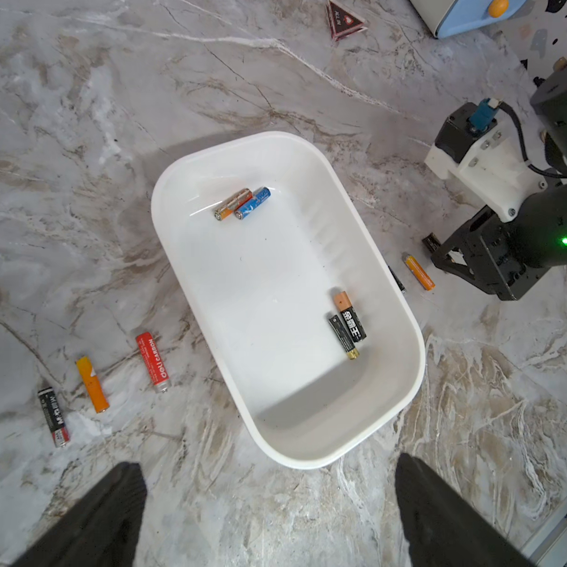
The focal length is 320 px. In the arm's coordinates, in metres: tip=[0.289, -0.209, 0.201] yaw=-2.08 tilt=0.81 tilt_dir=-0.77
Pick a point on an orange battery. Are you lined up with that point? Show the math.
Orange battery: at (88, 374)
Where the gripper would land, going straight down: (211, 428)
Gap right in the picture ≈ -0.098 m
Gap up in the picture ≈ 0.040 m
Picture right, in the arm's axes = (cos(yaw), sin(yaw)) = (cos(-2.08), sin(-2.08)) = (-0.487, -0.873)
Picture up, in the arm's axes = (-sin(yaw), cos(yaw)) = (0.873, -0.487)
Move = gap right × picture right + gap up × picture up = -0.098 × (-0.487, -0.873) + 0.040 × (0.873, -0.487) = (0.083, 0.066) m
Target = tip + move = (0.289, -0.209) + (0.083, 0.066) = (0.372, -0.143) m
Length of the move = √(0.083² + 0.066²) = 0.106 m
Lined up (within 0.02 m)? 0.106 ≥ 0.02, so no
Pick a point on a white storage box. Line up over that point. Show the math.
White storage box: at (262, 268)
Where the gripper would land, going straight down: (211, 428)
Gap right in the picture ≈ 0.042 m
Gap up in the picture ≈ 0.139 m
Picture right, in the arm's axes = (cos(yaw), sin(yaw)) = (cos(-2.08), sin(-2.08)) = (-0.487, -0.873)
Picture up, in the arm's axes = (-sin(yaw), cos(yaw)) = (0.873, -0.487)
Move = gap right × picture right + gap up × picture up = 0.042 × (-0.487, -0.873) + 0.139 × (0.873, -0.487) = (0.101, -0.104) m
Target = tip + move = (0.289, -0.209) + (0.101, -0.104) = (0.390, -0.313) m
Length of the move = √(0.101² + (-0.104)²) = 0.145 m
Lined up already (within 0.02 m)? 0.145 ≥ 0.02, so no
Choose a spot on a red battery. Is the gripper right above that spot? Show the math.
Red battery: at (145, 339)
Where the gripper would land, going straight down: (211, 428)
Gap right in the picture ≈ -0.059 m
Gap up in the picture ≈ 0.067 m
Picture right, in the arm's axes = (cos(yaw), sin(yaw)) = (cos(-2.08), sin(-2.08)) = (-0.487, -0.873)
Picture up, in the arm's axes = (-sin(yaw), cos(yaw)) = (0.873, -0.487)
Move = gap right × picture right + gap up × picture up = -0.059 × (-0.487, -0.873) + 0.067 × (0.873, -0.487) = (0.087, 0.019) m
Target = tip + move = (0.289, -0.209) + (0.087, 0.019) = (0.376, -0.190) m
Length of the move = √(0.087² + 0.019²) = 0.089 m
Lined up (within 0.02 m)? 0.089 ≥ 0.02, so no
